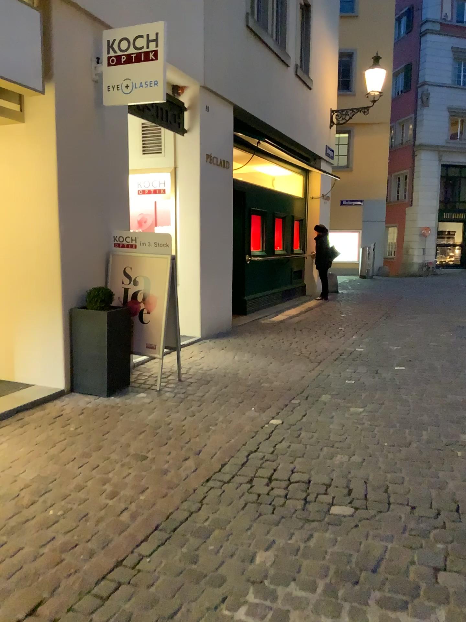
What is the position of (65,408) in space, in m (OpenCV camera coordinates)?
(-1.25, 0.78, 3.87)

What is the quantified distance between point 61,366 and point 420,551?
310 centimetres

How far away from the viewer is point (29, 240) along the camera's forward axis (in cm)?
425

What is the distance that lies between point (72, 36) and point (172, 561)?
154 inches

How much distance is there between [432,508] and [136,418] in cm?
209

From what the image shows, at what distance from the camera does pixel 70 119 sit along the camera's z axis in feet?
13.8

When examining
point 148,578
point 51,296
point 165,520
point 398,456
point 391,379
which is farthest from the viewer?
point 391,379

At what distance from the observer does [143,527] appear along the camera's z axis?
2.35 metres

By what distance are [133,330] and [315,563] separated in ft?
9.37

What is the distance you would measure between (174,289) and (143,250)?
446 mm

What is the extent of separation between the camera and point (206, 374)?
4.88 meters

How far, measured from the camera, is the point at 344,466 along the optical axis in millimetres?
2916

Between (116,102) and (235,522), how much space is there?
11.4ft

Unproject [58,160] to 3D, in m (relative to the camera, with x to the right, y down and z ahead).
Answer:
(-1.36, -1.12, 4.02)

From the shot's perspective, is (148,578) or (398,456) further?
(398,456)

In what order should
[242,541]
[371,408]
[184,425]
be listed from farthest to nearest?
[371,408] > [184,425] > [242,541]

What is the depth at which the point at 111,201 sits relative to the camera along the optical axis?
4570mm

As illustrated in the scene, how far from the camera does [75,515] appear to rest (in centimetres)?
243

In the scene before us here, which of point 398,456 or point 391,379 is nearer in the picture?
point 398,456

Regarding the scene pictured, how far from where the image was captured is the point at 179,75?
4.14m

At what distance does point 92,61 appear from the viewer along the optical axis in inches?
170

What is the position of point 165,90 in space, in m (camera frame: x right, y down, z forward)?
(-0.55, -1.76, 4.23)
